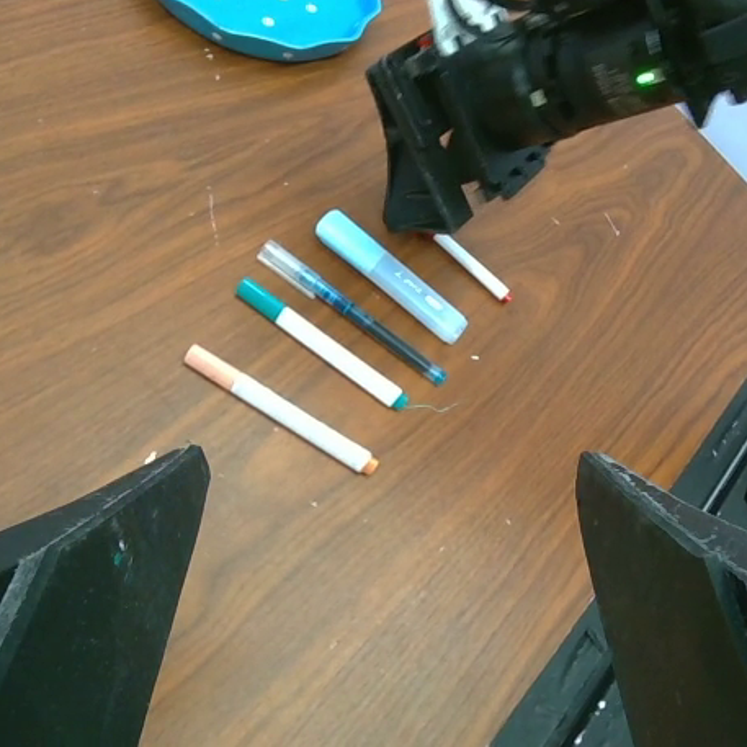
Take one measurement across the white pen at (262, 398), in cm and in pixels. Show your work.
Actual size: about 12.1 cm
Edge pixels: (188, 353), (374, 468)
Size in the image = sqrt((374 - 188)^2 + (468 - 353)^2) = 219 px
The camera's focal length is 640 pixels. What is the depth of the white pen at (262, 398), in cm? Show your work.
Depth = focal length * actual size / size in the image = 640 * 12.1 / 219 = 35.4 cm
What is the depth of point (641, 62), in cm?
27.6
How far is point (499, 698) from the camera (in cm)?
34.4
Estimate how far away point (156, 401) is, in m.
0.338
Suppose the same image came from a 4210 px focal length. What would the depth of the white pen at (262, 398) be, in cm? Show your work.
Depth = focal length * actual size / size in the image = 4210 * 12.1 / 219 = 232.6 cm
